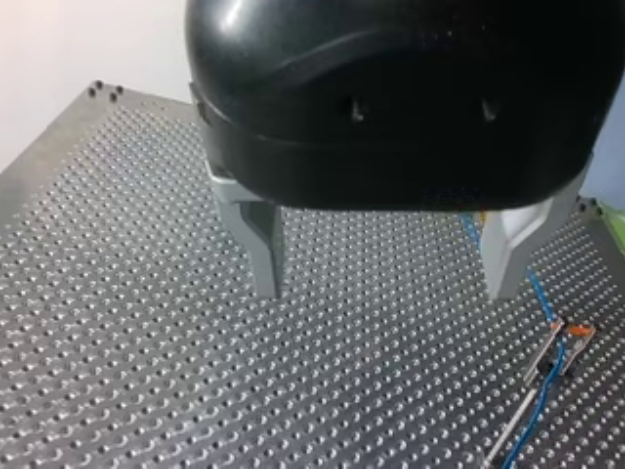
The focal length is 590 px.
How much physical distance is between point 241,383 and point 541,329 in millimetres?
357

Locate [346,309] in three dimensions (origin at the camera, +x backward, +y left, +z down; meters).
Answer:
(-0.622, -0.036, 0.079)

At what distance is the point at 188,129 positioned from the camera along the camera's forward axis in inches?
34.16

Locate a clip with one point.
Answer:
[579,333]

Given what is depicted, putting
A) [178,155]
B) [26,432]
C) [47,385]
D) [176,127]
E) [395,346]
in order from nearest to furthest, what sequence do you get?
1. [26,432]
2. [47,385]
3. [395,346]
4. [178,155]
5. [176,127]

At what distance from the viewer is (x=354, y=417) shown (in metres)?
0.51

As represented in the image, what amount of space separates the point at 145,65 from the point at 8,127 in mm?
395

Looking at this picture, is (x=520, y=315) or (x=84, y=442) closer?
(x=84, y=442)

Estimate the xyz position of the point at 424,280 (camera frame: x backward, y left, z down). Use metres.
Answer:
(-0.692, -0.132, 0.054)

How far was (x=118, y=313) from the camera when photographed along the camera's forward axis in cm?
55.1

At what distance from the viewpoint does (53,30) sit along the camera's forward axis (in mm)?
1355

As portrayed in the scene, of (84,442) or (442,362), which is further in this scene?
(442,362)

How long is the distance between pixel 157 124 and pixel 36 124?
0.79 metres

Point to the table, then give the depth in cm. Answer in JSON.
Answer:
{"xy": [69, 294], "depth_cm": 55.9}

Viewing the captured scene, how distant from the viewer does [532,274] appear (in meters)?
0.75

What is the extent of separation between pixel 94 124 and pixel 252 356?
448mm

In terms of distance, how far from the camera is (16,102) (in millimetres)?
1463

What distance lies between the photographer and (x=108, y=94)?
899mm

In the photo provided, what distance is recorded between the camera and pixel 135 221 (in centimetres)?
66.7
